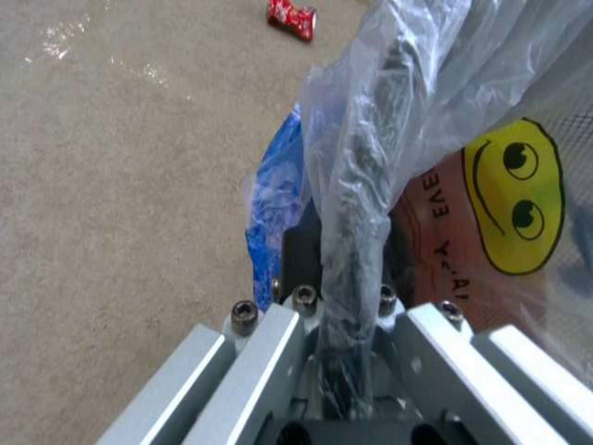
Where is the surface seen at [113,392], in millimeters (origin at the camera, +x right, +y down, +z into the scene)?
(-198, 139, 323)

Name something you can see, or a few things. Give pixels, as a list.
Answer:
- bunched clear liner bag [371, 155]

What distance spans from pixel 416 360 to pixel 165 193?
43.7cm

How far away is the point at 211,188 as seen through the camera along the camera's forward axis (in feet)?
1.58

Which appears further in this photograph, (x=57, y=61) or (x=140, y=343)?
(x=57, y=61)

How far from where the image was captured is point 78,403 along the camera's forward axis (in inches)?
12.18

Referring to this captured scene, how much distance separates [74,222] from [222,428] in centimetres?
42.9

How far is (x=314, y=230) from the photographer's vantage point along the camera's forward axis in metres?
0.13

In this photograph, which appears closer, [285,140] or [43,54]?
[285,140]

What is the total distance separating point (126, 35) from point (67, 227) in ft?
1.09

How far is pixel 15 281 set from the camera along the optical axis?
0.34 meters

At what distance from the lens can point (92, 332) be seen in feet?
1.12

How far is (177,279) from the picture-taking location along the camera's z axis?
40.0cm

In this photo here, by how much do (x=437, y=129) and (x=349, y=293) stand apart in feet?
0.21

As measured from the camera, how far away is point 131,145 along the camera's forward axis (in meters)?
0.47

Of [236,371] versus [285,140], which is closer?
[236,371]

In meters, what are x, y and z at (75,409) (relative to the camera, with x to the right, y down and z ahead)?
(-0.227, 0.146, 0.307)

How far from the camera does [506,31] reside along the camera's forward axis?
0.362 ft
